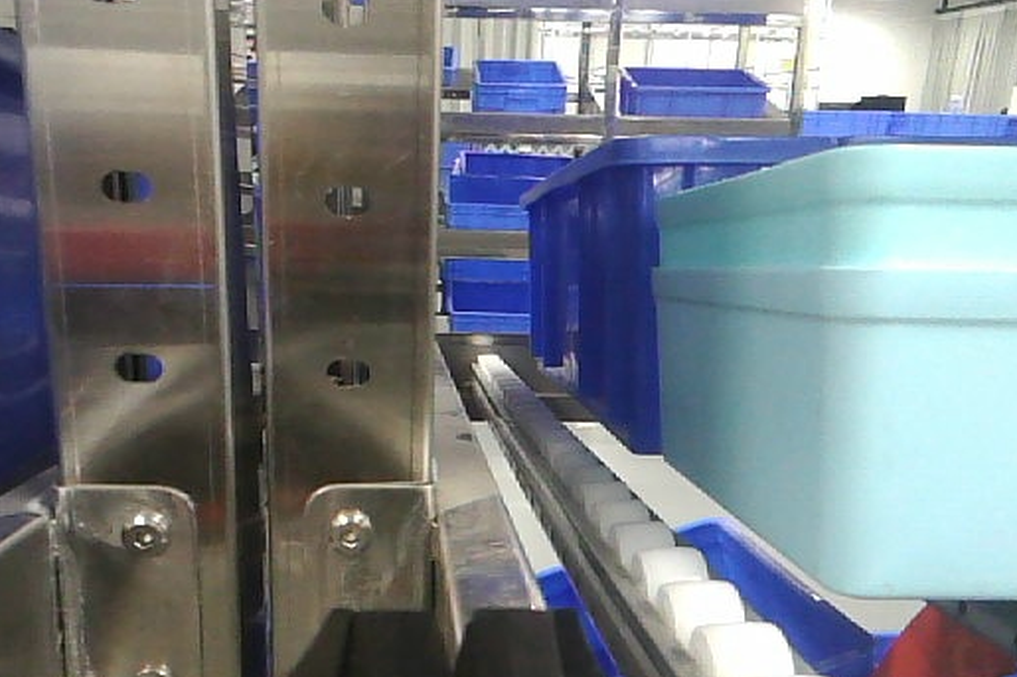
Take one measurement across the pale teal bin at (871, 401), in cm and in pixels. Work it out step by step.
Physical size ~ 13.1 cm
Opposite edges: (871, 147), (871, 595)
Apparent size = 595 - 147 = 448 px
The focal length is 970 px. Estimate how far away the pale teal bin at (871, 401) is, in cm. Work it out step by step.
Depth = focal length * physical size / apparent size = 970 * 13.1 / 448 = 28.4 cm
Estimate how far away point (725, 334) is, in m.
0.390
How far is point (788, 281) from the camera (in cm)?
31.5
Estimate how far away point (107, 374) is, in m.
0.271
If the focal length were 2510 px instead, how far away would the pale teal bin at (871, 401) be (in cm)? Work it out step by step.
Depth = focal length * physical size / apparent size = 2510 * 13.1 / 448 = 73.4 cm
